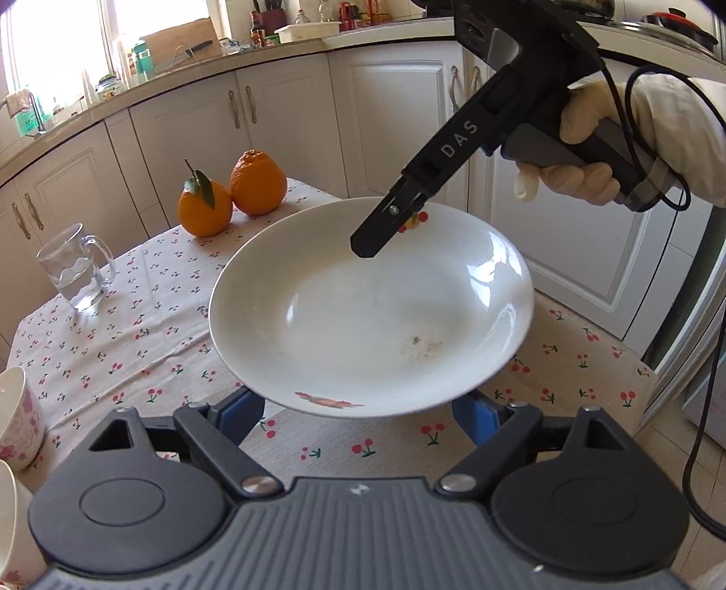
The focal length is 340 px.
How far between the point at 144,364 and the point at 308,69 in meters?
1.218

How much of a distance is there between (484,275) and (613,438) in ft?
0.396

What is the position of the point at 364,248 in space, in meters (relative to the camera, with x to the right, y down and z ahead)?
(0.003, -0.029, 0.175)

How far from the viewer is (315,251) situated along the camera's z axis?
219 millimetres

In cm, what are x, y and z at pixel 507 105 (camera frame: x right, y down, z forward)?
(6.7, -9.0, 12.2)

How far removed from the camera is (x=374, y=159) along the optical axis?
1211 mm

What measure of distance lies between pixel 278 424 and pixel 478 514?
0.600ft

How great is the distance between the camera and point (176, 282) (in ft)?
1.170

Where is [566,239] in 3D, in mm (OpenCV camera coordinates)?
(536, -170, 751)

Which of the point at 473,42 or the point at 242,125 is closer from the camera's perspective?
the point at 473,42

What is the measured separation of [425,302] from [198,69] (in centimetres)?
110.2

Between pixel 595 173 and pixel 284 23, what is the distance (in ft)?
5.491

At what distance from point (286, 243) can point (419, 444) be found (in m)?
0.151

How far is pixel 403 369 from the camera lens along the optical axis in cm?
16.0

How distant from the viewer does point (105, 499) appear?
4.4 centimetres

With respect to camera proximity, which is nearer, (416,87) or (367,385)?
(367,385)

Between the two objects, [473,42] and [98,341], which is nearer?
[473,42]

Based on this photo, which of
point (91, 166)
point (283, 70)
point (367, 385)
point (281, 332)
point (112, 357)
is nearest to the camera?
point (367, 385)

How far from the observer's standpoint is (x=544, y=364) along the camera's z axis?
21.9cm

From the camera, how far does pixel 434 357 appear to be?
16.2cm

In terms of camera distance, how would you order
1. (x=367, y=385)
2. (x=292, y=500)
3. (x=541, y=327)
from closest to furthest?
(x=292, y=500), (x=367, y=385), (x=541, y=327)

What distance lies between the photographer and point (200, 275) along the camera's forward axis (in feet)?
1.185

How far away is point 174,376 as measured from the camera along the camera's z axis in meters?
0.250
